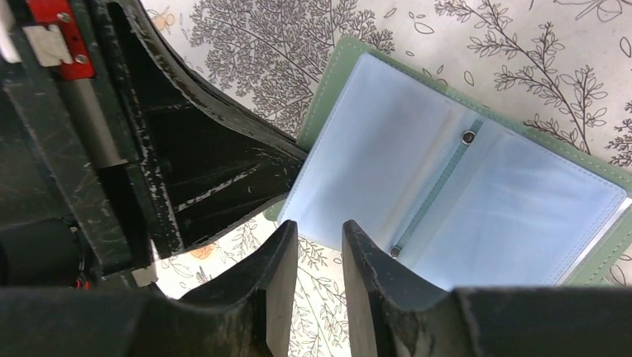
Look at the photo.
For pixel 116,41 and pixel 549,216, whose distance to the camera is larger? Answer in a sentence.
Of pixel 116,41 and pixel 549,216, the one sitting further away is pixel 549,216.

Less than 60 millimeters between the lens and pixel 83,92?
no

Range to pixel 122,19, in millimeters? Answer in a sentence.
Pixel 122,19 has a depth from the camera of 101 millimeters.

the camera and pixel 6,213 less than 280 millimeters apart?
yes

